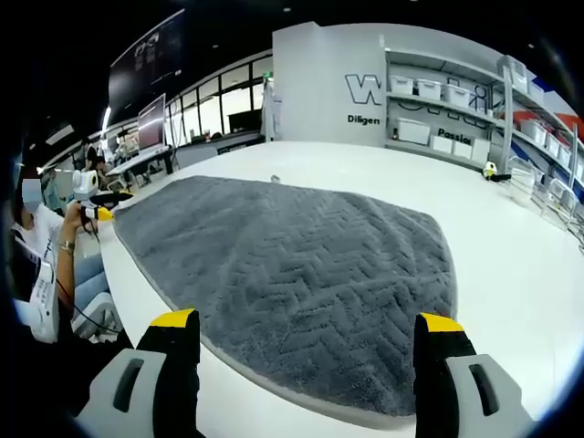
The point at x=183, y=123 appears at a camera distance of 4.4 m.
The point at x=358, y=71 appears at a camera distance of 1.9 m.
The point at x=275, y=99 appears at a camera distance of 2.3 m.
The point at x=283, y=109 appears at a camera distance of 2.5 m.
